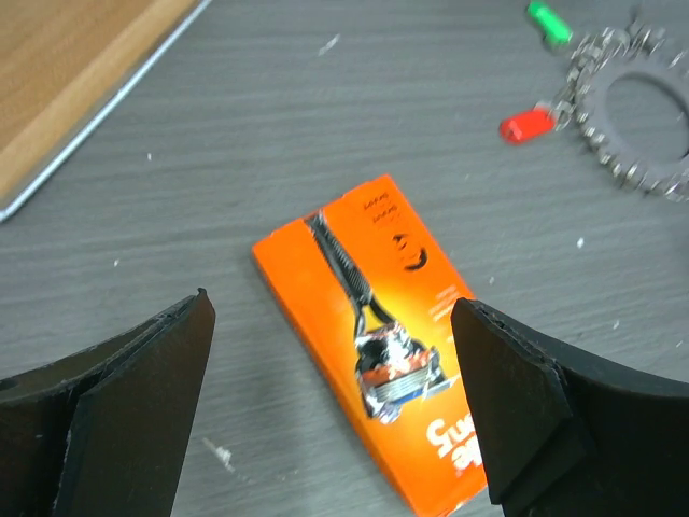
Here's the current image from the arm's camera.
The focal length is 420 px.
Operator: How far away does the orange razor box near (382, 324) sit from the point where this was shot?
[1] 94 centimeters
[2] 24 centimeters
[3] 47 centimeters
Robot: 2
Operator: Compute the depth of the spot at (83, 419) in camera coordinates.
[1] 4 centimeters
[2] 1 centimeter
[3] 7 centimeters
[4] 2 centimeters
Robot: 3
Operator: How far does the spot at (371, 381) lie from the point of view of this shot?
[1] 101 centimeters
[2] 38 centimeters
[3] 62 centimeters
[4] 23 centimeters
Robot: 4
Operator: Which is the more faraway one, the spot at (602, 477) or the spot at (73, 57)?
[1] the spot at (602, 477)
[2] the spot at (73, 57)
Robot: 2
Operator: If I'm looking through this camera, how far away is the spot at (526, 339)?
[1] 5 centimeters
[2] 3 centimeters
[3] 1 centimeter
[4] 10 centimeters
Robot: 4
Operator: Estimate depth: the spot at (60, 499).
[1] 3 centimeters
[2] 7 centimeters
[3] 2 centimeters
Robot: 2
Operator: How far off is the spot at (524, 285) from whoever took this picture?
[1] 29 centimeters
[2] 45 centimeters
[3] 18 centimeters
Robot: 1
